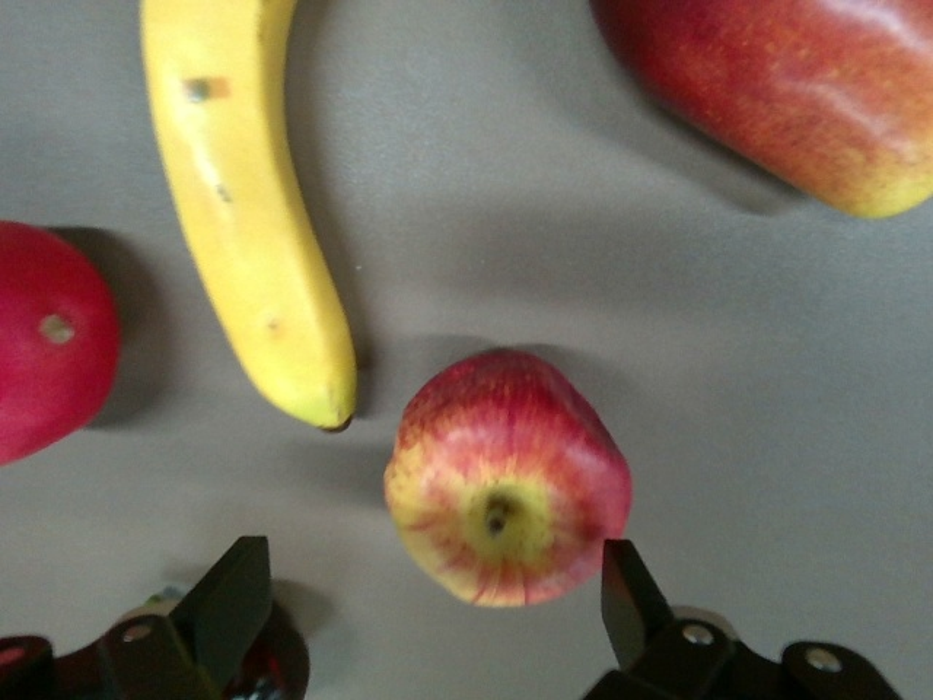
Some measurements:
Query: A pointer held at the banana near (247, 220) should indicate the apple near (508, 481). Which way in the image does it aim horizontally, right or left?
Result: right
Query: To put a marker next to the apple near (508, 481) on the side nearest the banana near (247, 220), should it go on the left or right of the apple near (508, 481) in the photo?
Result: left
